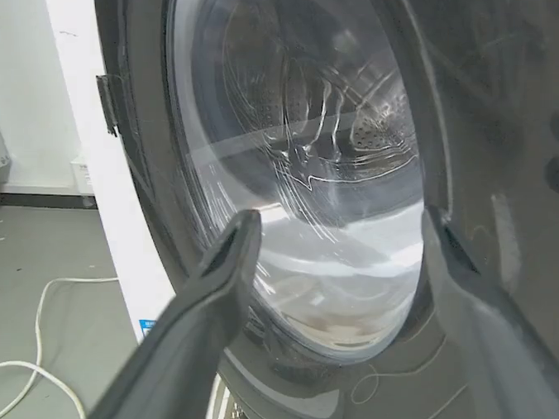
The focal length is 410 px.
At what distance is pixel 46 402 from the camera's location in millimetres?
691

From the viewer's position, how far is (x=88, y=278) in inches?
37.95

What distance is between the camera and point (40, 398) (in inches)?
27.59

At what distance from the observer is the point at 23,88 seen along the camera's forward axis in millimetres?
1097

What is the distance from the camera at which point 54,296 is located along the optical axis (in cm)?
92.1

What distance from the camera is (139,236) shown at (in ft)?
1.79

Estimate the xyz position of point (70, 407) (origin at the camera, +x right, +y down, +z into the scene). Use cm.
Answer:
(-31.6, 30.4, 67.9)

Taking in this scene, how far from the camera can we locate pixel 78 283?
0.95 metres

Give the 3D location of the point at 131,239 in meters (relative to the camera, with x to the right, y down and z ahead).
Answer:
(-0.186, 0.038, 0.553)

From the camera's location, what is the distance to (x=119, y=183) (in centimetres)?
51.1

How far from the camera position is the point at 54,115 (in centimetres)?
112.3
